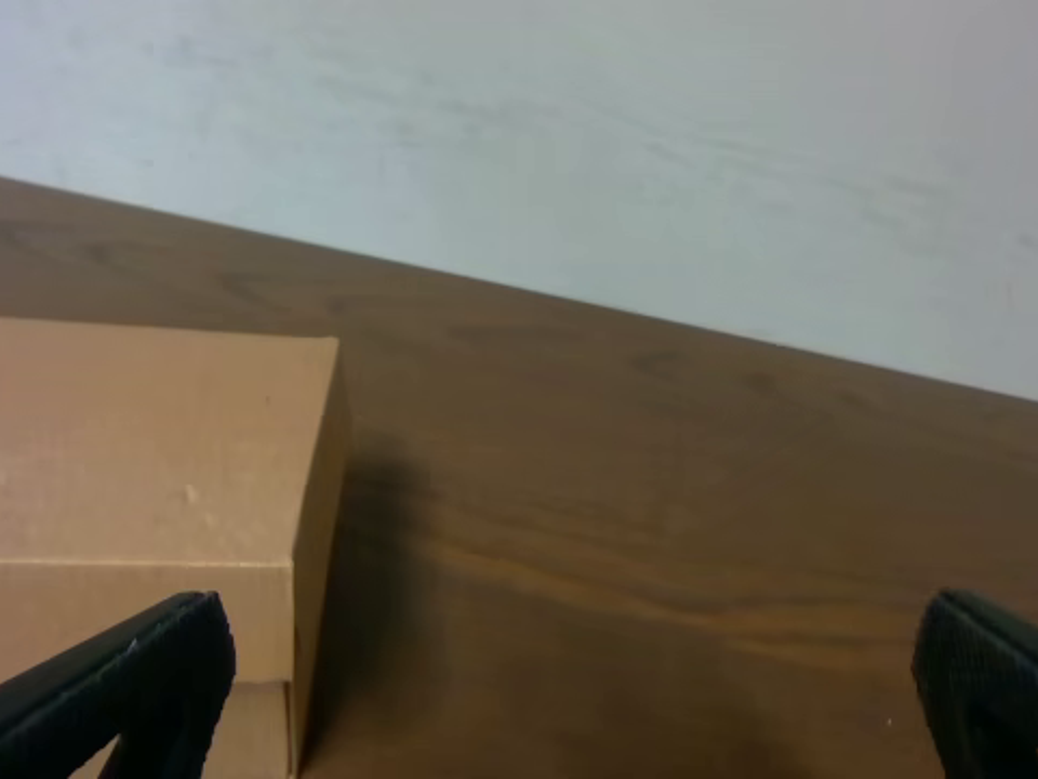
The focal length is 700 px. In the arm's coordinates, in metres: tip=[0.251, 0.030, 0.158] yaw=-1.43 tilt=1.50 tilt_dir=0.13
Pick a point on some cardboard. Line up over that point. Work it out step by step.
Cardboard: pixel (109, 457)
Spot straight below the gripper: below the image
Gap right in the image ≈ -0.129 m
Gap up in the image ≈ 0.104 m
Image right, in the arm's axes = (cos(yaw), sin(yaw)) = (cos(-1.43), sin(-1.43)) = (0.140, -0.990)
Image up, in the arm's axes = (-sin(yaw), cos(yaw)) = (0.990, 0.140)
Move = gap right × image right + gap up × image up = -0.129 × (0.140, -0.990) + 0.104 × (0.990, 0.140) = (0.085, 0.142) m
Goal = tip + move = (0.251, 0.030) + (0.085, 0.142) = (0.336, 0.172) m
Distance to move = √(0.085² + 0.142²) = 0.165 m
Lined up to begin with (within 0.02 m)? 0.165 ≥ 0.02, so no
